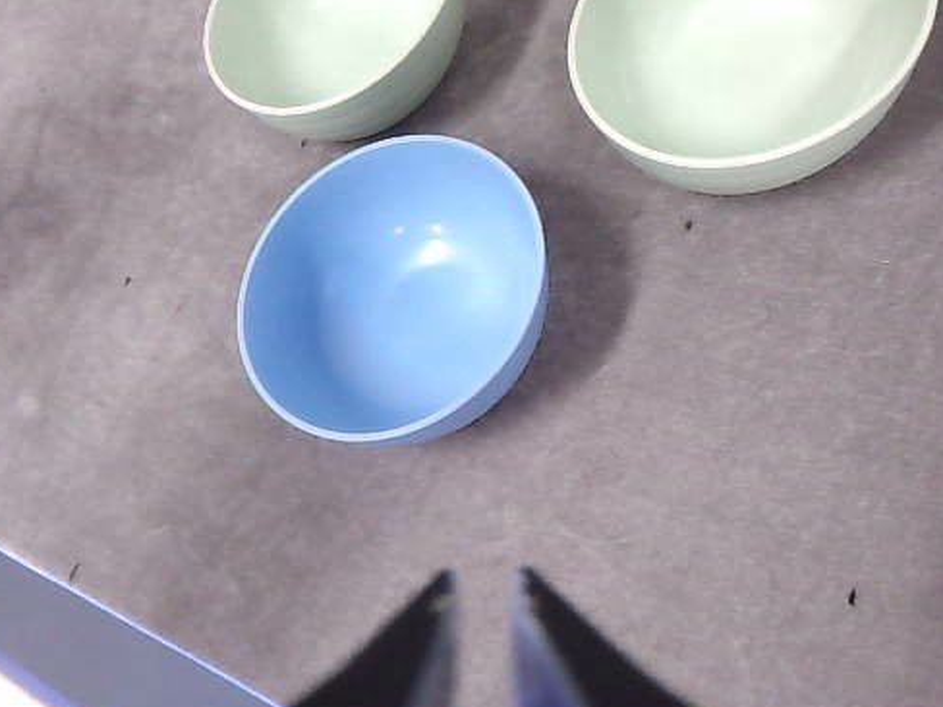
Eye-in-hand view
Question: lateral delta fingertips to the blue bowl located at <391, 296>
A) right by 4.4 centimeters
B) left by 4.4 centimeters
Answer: B

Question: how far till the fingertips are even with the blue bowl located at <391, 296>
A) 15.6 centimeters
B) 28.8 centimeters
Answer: B

